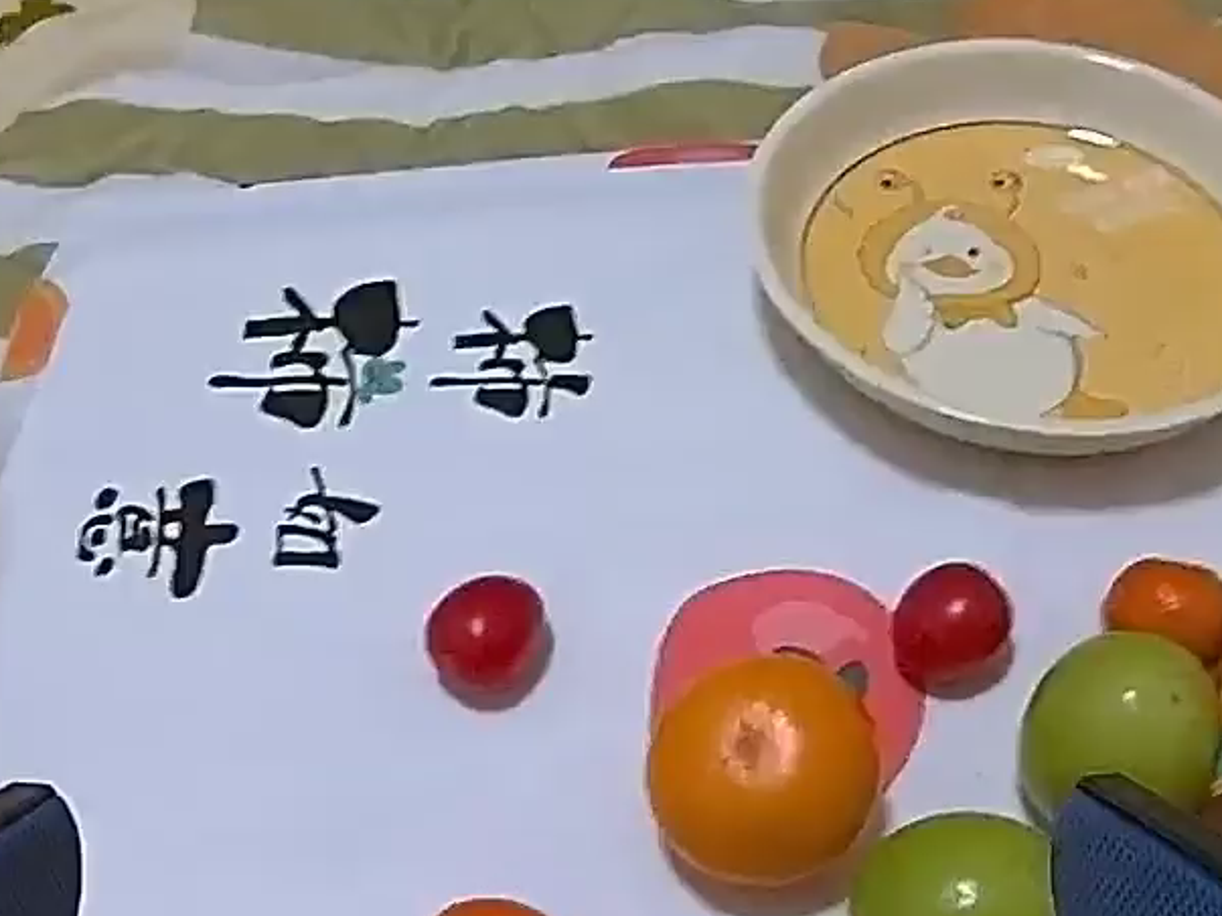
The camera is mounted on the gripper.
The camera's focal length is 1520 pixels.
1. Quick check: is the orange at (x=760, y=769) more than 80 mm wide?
Nope
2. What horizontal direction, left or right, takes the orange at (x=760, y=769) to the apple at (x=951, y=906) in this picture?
Right
